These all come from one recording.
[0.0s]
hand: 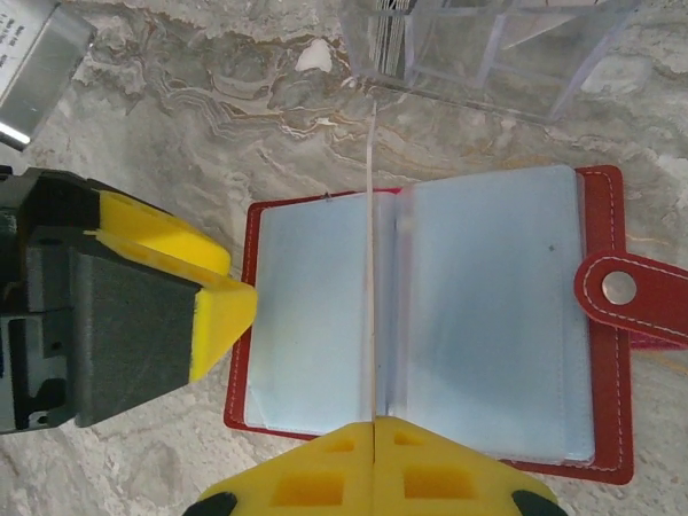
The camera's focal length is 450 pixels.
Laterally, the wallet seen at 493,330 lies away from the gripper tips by 40 millimetres to the right.
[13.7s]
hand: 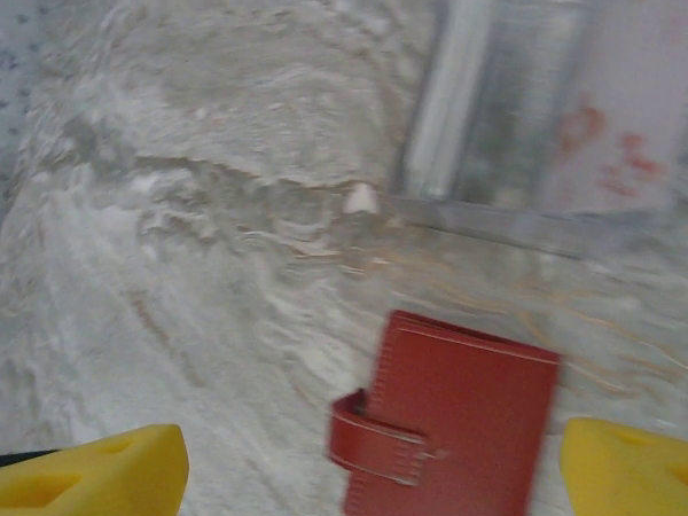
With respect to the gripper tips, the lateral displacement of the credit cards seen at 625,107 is 77 millimetres to the right.
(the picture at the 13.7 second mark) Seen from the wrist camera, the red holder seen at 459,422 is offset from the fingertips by 34 millimetres to the right.
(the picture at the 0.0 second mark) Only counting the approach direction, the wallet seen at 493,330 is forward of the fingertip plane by 55 millimetres.
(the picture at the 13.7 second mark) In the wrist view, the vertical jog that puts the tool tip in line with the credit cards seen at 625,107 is 60 millimetres up.
